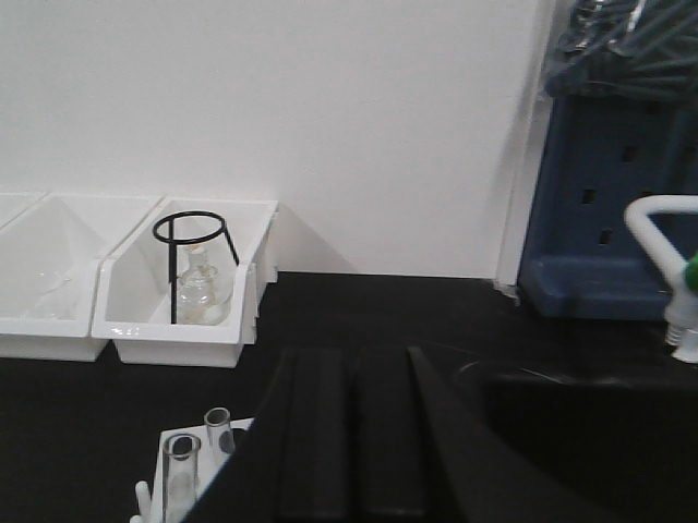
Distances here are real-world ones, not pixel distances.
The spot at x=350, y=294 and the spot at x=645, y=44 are 43.6 cm apart.
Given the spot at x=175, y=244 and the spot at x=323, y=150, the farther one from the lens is the spot at x=323, y=150.
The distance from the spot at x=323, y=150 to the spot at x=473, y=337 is 29.9 cm.
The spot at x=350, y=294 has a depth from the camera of 72.7 cm.
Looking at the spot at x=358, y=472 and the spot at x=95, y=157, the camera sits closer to the spot at x=358, y=472.
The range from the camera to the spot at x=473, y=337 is 64.9 cm.
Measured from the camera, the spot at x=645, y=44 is 53.5 cm away.
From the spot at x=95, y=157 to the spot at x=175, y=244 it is 22.7 cm.
